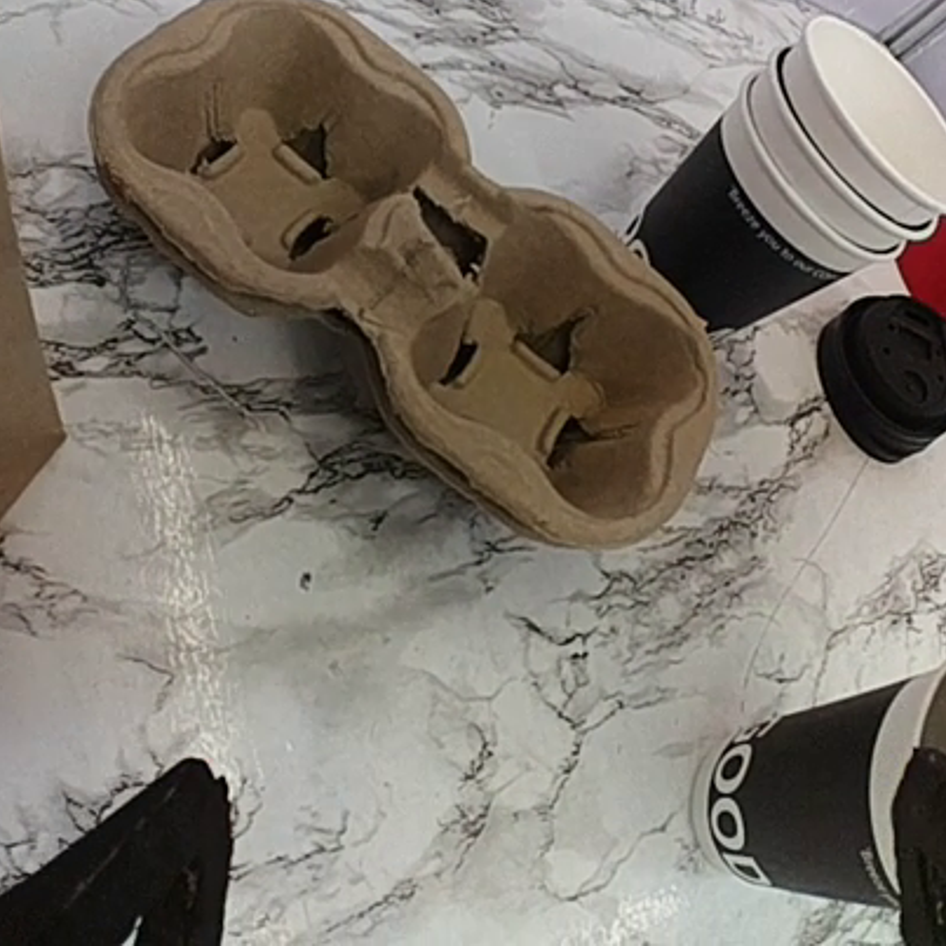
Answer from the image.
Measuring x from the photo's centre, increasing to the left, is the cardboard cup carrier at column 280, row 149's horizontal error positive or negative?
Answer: Positive.
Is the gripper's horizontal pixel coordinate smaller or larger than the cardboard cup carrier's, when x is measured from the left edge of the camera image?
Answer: Larger.
